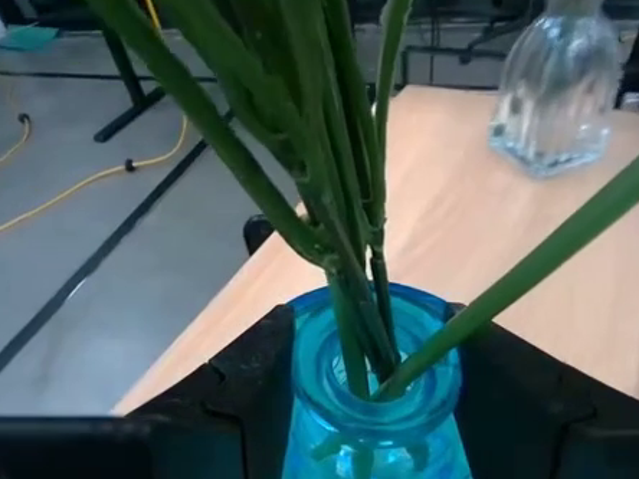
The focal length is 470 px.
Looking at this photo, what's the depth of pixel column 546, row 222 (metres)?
0.260 meters

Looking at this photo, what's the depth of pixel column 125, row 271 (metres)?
1.904 meters

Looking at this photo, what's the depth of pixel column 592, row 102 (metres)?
0.274 meters

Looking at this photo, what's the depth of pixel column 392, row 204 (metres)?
0.289 meters

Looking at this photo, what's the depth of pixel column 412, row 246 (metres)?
0.261 meters

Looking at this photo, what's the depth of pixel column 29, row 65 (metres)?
3.799 meters

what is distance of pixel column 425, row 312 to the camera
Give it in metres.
0.102 meters

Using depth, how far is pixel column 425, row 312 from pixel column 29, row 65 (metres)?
4.652 meters

